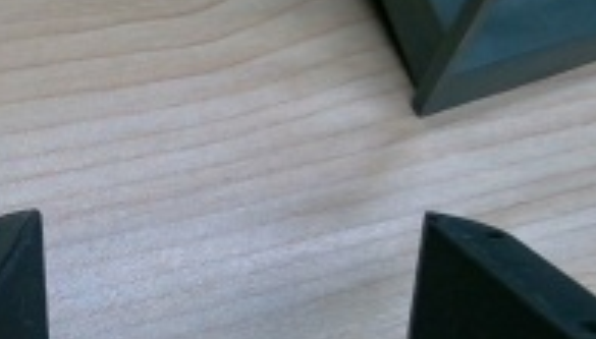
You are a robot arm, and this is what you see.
Tell me how far into the scene the point at (270, 41) sits, measured from the camera.
Options: 11 centimetres | 16 centimetres
16 centimetres
Which of the point at (588, 245) and the point at (145, 245) is at the greater distance from the camera?
Options: the point at (588, 245) | the point at (145, 245)
the point at (588, 245)
What's the camera's distance to the point at (252, 62)?
Options: 28 centimetres | 48 centimetres | 16 centimetres
16 centimetres
Along the viewing direction, how far away is the point at (178, 337)?
Options: 22 centimetres | 12 centimetres
12 centimetres
How far is the point at (111, 138) from me, looking through this camera?
Options: 27 centimetres | 101 centimetres | 14 centimetres | 52 centimetres
14 centimetres
